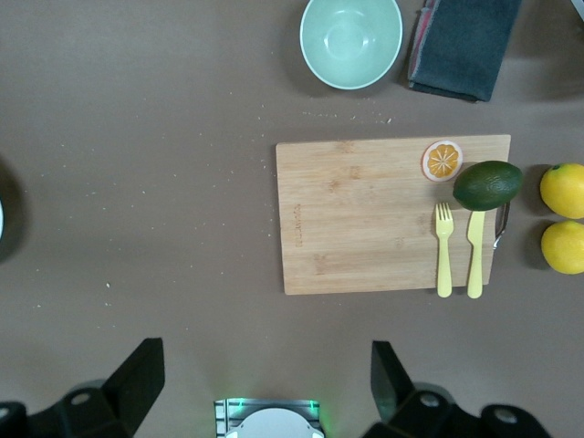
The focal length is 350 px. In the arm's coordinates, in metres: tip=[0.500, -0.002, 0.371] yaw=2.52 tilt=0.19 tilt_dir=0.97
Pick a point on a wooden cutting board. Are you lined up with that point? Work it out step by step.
Wooden cutting board: at (358, 198)
Where the gripper would land: (282, 186)
Gap right in the image ≈ 0.109 m
Gap up in the image ≈ -0.019 m
Image right, in the arm's axes = (cos(yaw), sin(yaw)) = (cos(2.52), sin(2.52)) = (-0.813, 0.582)
Image up, in the arm's axes = (-sin(yaw), cos(yaw)) = (-0.582, -0.813)
Move = gap right × image right + gap up × image up = 0.109 × (-0.813, 0.582) + (-0.019) × (-0.582, -0.813) = (-0.078, 0.079) m
Goal = tip + move = (0.500, -0.002) + (-0.078, 0.079) = (0.422, 0.077) m
Distance to move = √((-0.078)² + 0.079²) = 0.111 m
Lined up (within 0.02 m)? 0.111 ≥ 0.02, so no
